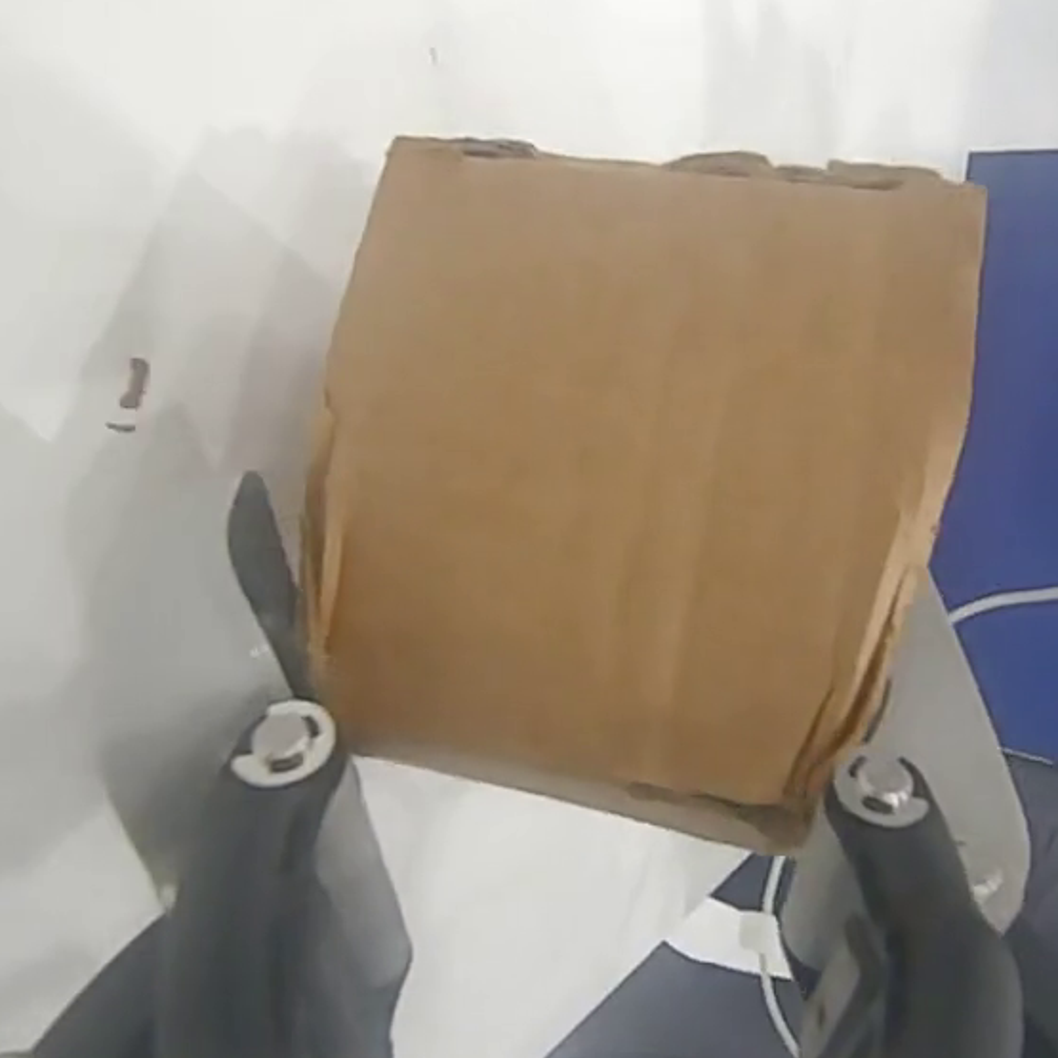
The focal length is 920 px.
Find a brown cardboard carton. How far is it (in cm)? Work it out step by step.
Location: (643, 481)
Edge pixels: (323, 388), (935, 532)
Span in the image = √((935 − 323)² + (532 − 388)²) = 629 px
Physical span ≈ 7.9 cm
Distance = focal length × physical span ÷ span in the image = 920 × 7.9 ÷ 629 = 11.6 cm
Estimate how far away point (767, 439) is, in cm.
11.1
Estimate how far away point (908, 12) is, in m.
0.412
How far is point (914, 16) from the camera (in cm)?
42.2
